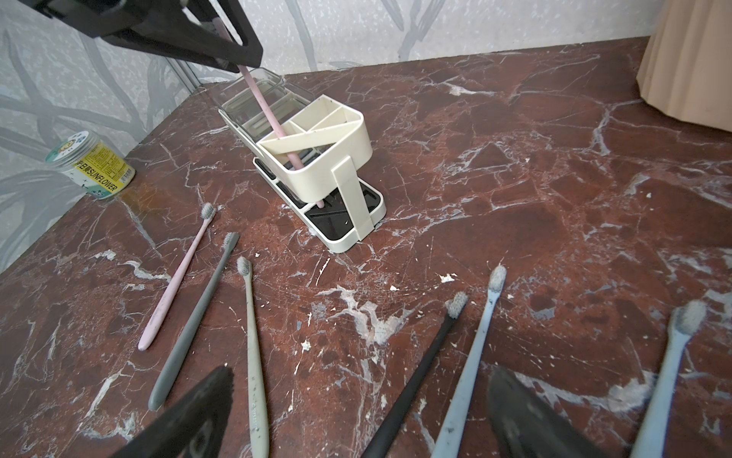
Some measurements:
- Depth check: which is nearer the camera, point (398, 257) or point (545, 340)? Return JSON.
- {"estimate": "point (545, 340)"}
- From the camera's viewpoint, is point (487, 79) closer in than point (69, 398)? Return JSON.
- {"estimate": false}
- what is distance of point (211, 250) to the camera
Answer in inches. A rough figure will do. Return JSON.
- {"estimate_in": 13}
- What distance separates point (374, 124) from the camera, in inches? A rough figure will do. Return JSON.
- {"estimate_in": 16}
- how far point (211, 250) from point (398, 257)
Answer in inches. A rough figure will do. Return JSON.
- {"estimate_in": 10}
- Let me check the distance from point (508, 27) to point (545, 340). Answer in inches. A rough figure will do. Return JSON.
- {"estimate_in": 18}
